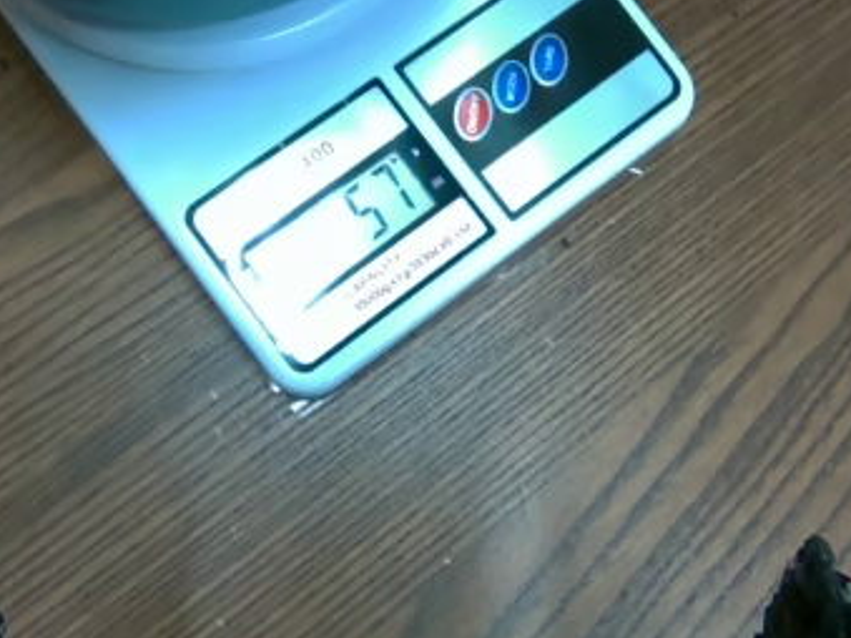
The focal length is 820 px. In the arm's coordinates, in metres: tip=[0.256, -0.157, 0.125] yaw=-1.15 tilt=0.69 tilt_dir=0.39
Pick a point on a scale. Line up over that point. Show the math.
Scale: pixel (352, 136)
Where the gripper would land: (380, 550)
Offset right in the picture ≈ -0.009 m
Offset up in the picture ≈ 0.112 m
Picture right, in the arm's axes = (cos(yaw), sin(yaw)) = (cos(-1.15), sin(-1.15)) = (0.408, -0.913)
Picture up, in the arm's axes = (-sin(yaw), cos(yaw)) = (0.913, 0.408)
Move = offset right × picture right + offset up × picture up = -0.009 × (0.408, -0.913) + 0.112 × (0.913, 0.408) = (0.099, 0.054) m
Goal = tip + move = (0.256, -0.157) + (0.099, 0.054) = (0.355, -0.103) m
Distance to move = √(0.099² + 0.054²) = 0.113 m
Lined up before the move (within 0.02 m)? 0.113 ≥ 0.02, so no
